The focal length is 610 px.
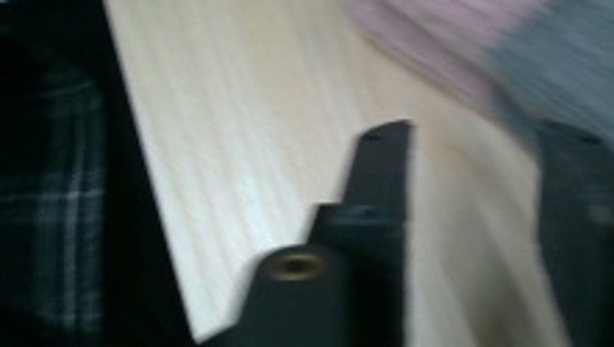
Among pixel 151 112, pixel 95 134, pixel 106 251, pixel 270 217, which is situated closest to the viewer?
pixel 270 217

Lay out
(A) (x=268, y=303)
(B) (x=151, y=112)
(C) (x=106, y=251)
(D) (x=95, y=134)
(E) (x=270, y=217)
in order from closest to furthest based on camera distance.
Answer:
(A) (x=268, y=303) → (E) (x=270, y=217) → (B) (x=151, y=112) → (C) (x=106, y=251) → (D) (x=95, y=134)

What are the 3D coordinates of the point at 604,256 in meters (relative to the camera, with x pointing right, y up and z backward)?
(0.035, -0.010, -0.068)

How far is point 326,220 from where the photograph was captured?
81mm

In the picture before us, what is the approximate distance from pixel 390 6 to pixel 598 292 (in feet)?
0.362

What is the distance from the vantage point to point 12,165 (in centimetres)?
28.7

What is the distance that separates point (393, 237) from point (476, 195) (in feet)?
0.216

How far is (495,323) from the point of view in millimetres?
125

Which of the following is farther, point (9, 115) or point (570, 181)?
point (9, 115)

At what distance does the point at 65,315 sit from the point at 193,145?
0.423 ft

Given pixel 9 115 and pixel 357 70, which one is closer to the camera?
pixel 357 70

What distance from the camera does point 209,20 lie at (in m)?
0.183

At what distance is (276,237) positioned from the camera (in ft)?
0.492

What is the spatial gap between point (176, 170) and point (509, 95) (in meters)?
0.088

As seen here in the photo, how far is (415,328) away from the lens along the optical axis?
0.430 ft

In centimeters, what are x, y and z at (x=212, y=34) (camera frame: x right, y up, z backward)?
(-2.7, 4.1, -18.1)

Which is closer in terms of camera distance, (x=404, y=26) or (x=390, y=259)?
(x=390, y=259)

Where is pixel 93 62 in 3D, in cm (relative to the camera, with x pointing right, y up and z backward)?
(-10.1, 5.4, -30.8)

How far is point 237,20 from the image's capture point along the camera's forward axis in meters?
0.180

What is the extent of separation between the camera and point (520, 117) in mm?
139

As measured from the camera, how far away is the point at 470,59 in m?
0.145

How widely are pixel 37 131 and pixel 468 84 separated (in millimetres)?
216

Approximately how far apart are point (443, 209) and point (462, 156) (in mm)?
14
